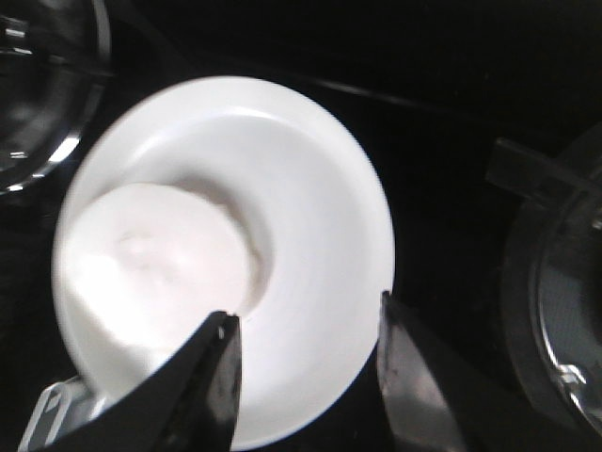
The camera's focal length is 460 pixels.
How far must I push the gripper forward so the fingertips line up with the plate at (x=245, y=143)? (Unit: mm) Number only.
Answer:
155
Work out how far left or right the plate is from the claw. (Unit: mm) Number only. Use signs: + is right.
Answer:
-33
